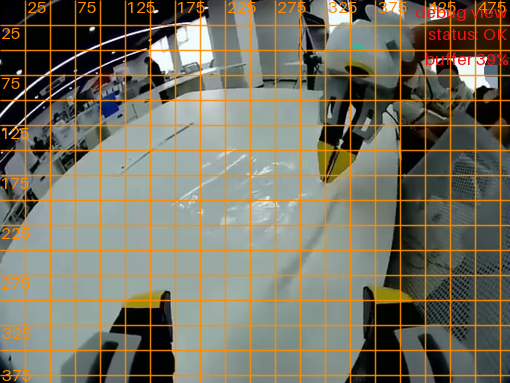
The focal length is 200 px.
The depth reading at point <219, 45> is 158 inches.
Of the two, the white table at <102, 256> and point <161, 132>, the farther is point <161, 132>.
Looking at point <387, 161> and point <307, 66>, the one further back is point <307, 66>.
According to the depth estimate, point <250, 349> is 5 inches from the camera.
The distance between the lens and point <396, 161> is 12 inches.
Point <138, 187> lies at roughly 14 inches from the camera.
